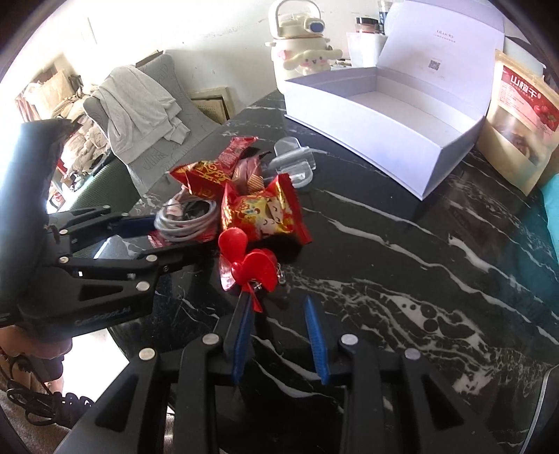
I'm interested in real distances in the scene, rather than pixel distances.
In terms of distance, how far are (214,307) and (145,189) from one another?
70.0 centimetres

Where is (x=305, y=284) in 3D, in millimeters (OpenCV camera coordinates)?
(18, 28, 138)

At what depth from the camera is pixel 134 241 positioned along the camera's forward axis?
0.185 m

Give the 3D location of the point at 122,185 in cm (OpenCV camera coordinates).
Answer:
(-64.4, -23.1, 69.7)

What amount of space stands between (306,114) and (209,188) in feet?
0.537

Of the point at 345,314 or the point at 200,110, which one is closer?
the point at 345,314

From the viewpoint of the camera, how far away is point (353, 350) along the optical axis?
0.070m

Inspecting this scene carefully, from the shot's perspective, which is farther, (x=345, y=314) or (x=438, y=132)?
(x=438, y=132)

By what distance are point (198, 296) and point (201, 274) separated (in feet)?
0.059

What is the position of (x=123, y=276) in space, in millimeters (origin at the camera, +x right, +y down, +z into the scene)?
(-88, 19, 97)

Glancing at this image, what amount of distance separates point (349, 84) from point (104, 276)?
39.5 centimetres

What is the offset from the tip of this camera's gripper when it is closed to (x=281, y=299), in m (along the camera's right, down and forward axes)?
(0.001, 0.000, 0.005)

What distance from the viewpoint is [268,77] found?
59.5cm

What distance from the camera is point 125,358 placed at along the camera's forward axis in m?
0.120

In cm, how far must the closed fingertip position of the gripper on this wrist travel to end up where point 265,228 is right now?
4.6

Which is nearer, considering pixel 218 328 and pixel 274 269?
pixel 218 328

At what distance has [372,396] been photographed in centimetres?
4.8

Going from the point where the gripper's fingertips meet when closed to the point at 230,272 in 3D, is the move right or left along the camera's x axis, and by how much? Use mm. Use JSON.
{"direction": "left", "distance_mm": 31}

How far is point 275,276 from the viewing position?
11.6 cm

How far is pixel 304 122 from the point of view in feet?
0.799

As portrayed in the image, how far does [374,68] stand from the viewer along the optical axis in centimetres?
26.4

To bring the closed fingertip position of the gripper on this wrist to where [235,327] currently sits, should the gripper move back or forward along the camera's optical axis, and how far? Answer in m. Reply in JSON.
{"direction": "back", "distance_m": 0.043}

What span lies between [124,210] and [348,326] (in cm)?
97.3

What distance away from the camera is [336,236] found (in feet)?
0.503

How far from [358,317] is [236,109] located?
3.073 ft

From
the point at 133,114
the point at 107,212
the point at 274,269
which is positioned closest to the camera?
the point at 274,269

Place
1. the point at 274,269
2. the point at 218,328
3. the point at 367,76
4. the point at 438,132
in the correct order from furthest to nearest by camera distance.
the point at 367,76 → the point at 438,132 → the point at 274,269 → the point at 218,328
